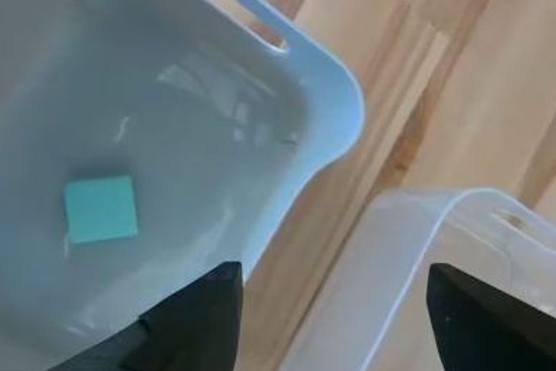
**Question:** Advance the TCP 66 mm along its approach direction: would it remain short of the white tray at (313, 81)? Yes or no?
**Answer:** yes

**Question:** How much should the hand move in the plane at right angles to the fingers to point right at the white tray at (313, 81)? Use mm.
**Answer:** left by 6 mm; up by 38 mm

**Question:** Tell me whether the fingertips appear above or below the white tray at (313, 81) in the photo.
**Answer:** below

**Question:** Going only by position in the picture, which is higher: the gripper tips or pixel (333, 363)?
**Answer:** the gripper tips

